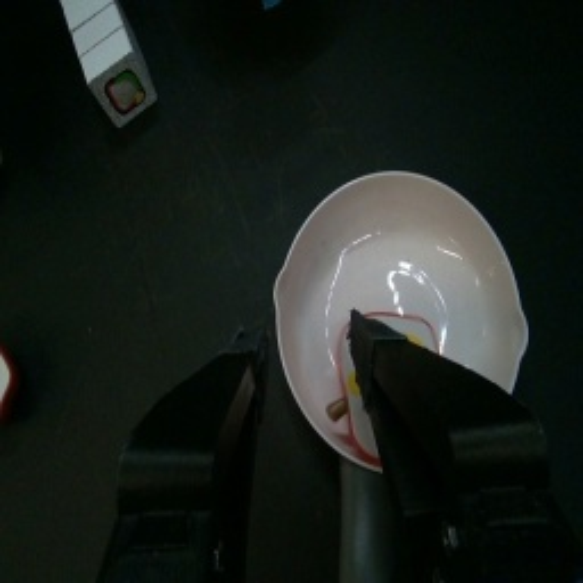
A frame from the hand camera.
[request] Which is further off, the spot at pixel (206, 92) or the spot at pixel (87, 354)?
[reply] spot at pixel (206, 92)
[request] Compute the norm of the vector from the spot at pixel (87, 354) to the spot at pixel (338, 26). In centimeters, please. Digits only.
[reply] 24.5
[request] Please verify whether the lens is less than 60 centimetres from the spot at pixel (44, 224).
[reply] Yes.
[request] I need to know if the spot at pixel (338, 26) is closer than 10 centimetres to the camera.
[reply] No.
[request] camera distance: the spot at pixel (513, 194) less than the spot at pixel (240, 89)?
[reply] Yes.
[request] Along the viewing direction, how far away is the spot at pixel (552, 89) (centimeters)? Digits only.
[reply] 22.1
